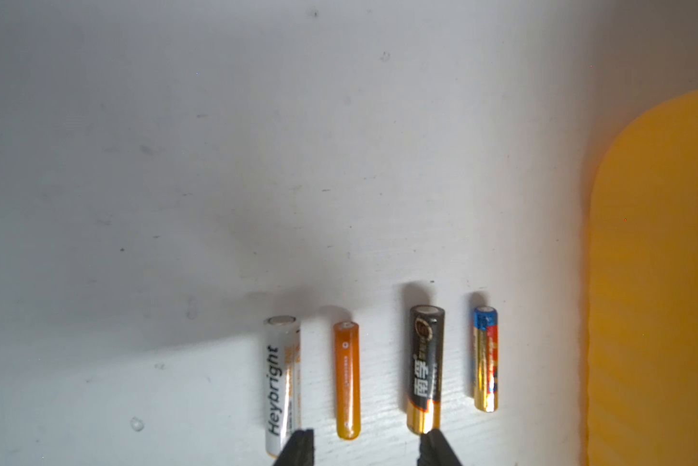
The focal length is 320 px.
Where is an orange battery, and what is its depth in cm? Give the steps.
Pixel: (347, 377)
Endpoints: (345, 321), (348, 440)
Size in pixels = √((348 - 345)² + (440 - 321)²) = 119 px
True size ≈ 4.5 cm
Distance from the camera = focal length · true size / size in pixels = 320 · 4.5 / 119 = 12.1 cm
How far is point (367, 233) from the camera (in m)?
0.129
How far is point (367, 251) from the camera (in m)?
0.130
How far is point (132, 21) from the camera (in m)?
0.105
